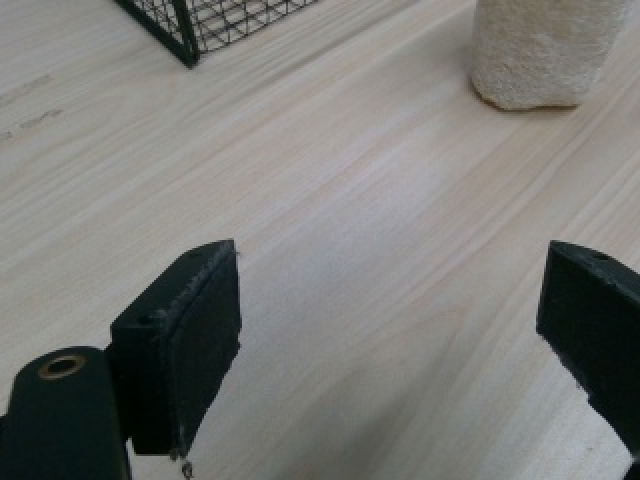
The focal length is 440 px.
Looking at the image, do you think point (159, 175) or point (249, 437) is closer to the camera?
point (249, 437)

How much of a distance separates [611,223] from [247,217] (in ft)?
0.495

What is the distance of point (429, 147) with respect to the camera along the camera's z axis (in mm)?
196

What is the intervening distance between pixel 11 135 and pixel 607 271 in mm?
241

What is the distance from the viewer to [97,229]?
181 millimetres

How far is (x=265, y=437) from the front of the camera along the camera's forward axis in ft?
0.453

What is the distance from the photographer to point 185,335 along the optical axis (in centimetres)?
7.3

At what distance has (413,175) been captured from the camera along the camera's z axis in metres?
0.188

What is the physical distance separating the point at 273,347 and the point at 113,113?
0.141 meters

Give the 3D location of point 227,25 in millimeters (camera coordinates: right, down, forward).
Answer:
(-51, -118, 242)

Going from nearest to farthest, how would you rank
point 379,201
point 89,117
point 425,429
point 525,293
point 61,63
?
point 425,429 < point 525,293 < point 379,201 < point 89,117 < point 61,63

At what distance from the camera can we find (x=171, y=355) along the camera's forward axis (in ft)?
0.224

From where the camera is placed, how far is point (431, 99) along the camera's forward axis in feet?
0.695

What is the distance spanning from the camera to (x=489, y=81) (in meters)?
0.195

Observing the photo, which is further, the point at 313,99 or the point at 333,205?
the point at 313,99

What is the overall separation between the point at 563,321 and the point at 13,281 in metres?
0.185

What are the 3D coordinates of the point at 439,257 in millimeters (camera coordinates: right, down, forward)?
(47, 7, 167)
